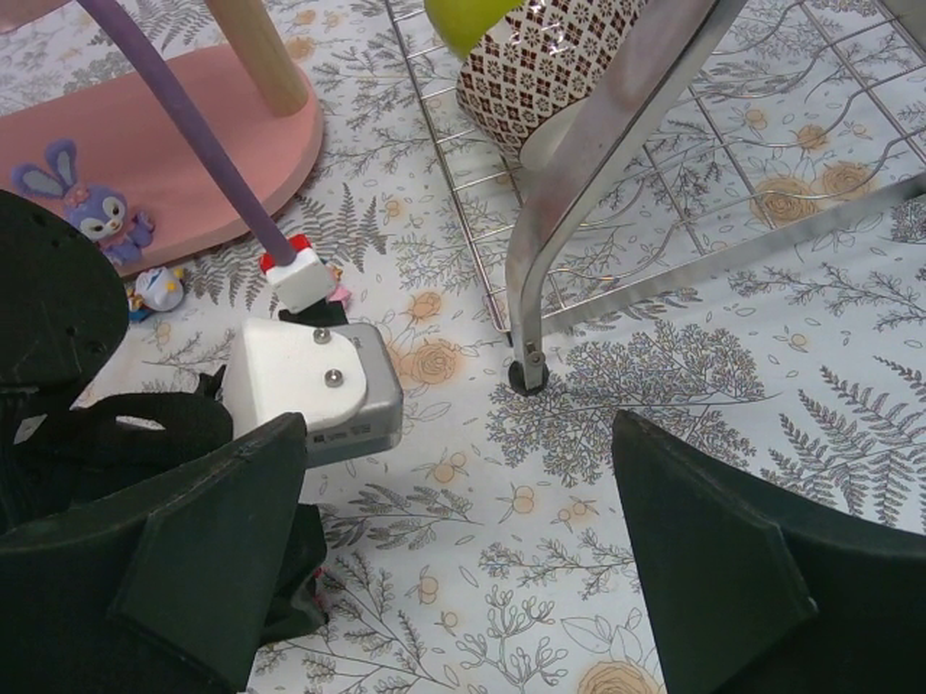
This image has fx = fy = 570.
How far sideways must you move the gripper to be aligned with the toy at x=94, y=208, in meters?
0.218 meters left, roughly.

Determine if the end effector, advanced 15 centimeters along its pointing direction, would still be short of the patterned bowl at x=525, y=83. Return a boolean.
True

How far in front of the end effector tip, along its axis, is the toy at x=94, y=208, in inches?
The toy at x=94, y=208 is 7.8 inches ahead.

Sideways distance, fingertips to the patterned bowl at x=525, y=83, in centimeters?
3.1 centimeters right, approximately.

